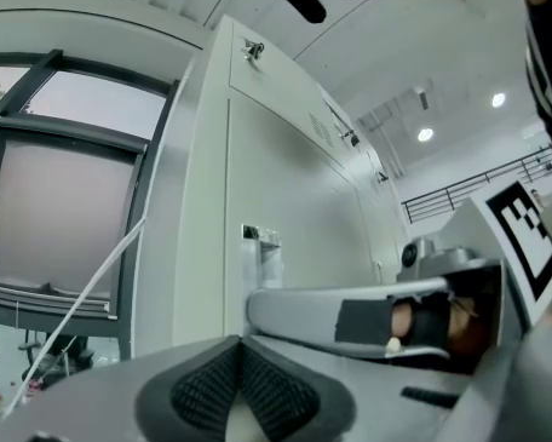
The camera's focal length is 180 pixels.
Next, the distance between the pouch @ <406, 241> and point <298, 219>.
I don't see the pouch anywhere in the frame.

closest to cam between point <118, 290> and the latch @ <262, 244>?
The latch @ <262, 244>.

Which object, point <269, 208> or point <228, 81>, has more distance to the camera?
Point <228, 81>.

